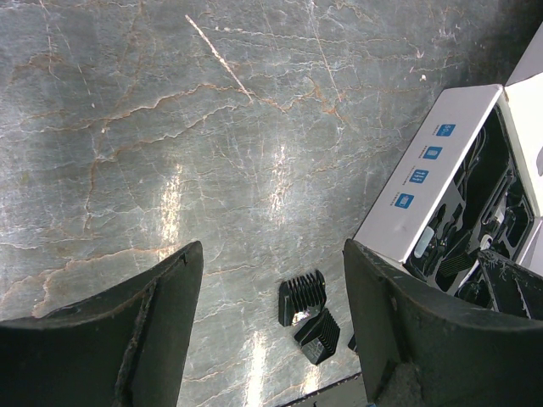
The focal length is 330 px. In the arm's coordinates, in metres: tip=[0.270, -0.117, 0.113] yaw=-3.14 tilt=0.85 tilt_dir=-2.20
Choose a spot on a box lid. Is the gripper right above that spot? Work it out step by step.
Box lid: at (524, 84)
Going straight down, the gripper lands at: (191, 203)
Gap right in the picture ≈ 0.341 m
Gap up in the picture ≈ 0.095 m
Picture right, in the arm's axes = (cos(yaw), sin(yaw)) = (cos(-3.14), sin(-3.14)) = (-1.000, -0.002)
Picture up, in the arm's axes = (-sin(yaw), cos(yaw)) = (0.002, -1.000)
Move = gap right × picture right + gap up × picture up = 0.341 × (-1.000, -0.002) + 0.095 × (0.002, -1.000) = (-0.341, -0.096) m
Goal = tip + move = (0.270, -0.117) + (-0.341, -0.096) = (-0.071, -0.213) m
Distance to move = √((-0.341)² + (-0.096)²) = 0.354 m
Lined up (within 0.02 m)? 0.354 ≥ 0.02, so no
